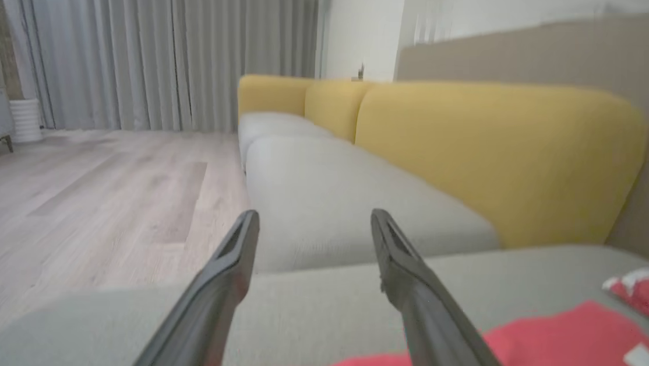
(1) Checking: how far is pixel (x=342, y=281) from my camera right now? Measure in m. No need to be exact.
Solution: 0.39m
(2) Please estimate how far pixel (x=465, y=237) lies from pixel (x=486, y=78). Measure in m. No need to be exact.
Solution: 0.83m
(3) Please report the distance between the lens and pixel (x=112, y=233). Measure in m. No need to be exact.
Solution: 1.11m
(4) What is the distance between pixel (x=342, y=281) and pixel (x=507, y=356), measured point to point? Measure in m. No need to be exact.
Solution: 0.20m
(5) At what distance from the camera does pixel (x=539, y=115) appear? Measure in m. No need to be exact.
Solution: 0.69m
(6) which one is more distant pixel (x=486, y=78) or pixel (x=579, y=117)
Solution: pixel (x=486, y=78)
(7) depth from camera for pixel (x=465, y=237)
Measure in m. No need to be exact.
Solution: 0.66m
